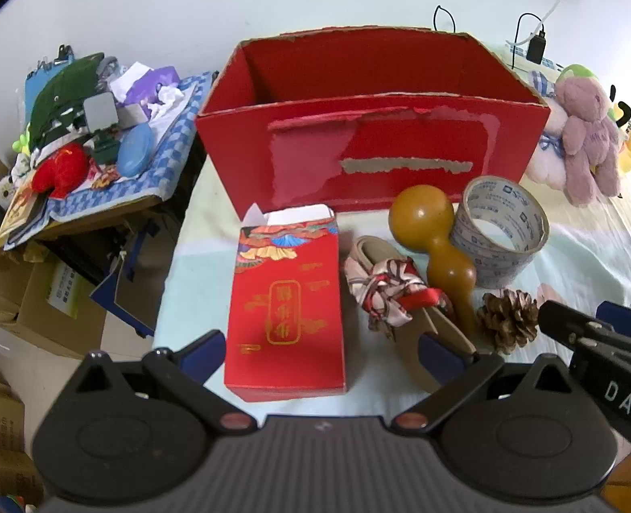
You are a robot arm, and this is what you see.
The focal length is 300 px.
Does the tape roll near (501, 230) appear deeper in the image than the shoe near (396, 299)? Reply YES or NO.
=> YES.
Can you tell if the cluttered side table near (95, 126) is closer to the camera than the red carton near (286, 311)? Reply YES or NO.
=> NO.
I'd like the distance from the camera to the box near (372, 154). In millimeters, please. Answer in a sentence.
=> The estimated depth of the box near (372, 154) from the camera is 226 mm.
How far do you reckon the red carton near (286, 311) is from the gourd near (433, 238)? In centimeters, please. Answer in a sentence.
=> The segment joining the red carton near (286, 311) and the gourd near (433, 238) has a length of 12.5 cm.
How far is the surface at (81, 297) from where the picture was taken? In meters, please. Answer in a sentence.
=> From where the picture was taken, the surface at (81, 297) is about 0.981 m away.
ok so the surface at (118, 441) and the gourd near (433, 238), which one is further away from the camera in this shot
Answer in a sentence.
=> Between the surface at (118, 441) and the gourd near (433, 238), the greater distance from the camera belongs to the gourd near (433, 238).
